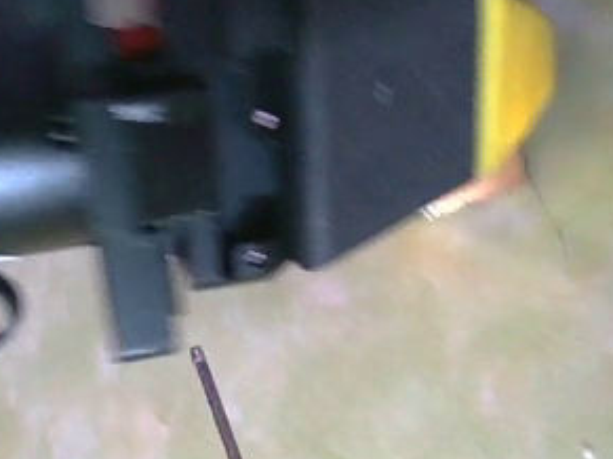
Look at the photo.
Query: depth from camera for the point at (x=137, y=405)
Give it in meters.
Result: 0.251 meters
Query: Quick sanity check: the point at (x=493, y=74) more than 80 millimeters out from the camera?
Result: yep
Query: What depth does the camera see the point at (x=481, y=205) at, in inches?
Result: 7.8 inches
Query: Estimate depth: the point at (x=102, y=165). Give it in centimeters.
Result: 11.3 centimeters
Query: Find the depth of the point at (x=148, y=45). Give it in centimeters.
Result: 11.7 centimeters
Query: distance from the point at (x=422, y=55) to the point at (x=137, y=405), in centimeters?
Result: 15.6 centimeters
